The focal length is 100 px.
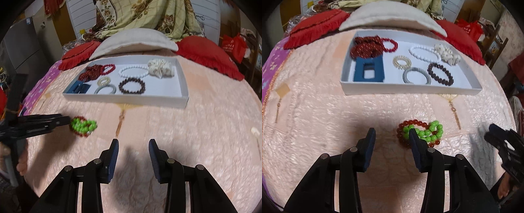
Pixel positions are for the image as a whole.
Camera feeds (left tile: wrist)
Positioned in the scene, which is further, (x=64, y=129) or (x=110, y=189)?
(x=64, y=129)

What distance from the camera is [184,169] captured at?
0.065m

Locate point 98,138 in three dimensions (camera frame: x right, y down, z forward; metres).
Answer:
(-0.064, 0.042, 0.181)

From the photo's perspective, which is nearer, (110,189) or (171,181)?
(171,181)

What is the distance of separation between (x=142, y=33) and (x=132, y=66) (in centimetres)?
20.8

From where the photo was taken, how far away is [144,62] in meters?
0.322

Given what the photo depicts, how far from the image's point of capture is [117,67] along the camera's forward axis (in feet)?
1.096

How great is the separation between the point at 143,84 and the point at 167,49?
31.5 cm

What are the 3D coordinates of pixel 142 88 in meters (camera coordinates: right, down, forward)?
(0.026, -0.069, 0.239)

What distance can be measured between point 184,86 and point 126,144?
0.577 ft

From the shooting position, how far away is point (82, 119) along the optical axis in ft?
0.688

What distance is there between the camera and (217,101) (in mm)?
189

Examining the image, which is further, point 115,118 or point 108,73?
point 108,73

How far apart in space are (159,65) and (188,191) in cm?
29.2

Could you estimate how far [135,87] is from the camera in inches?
9.76

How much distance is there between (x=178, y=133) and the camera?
16.4cm

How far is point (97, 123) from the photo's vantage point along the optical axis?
7.93 inches
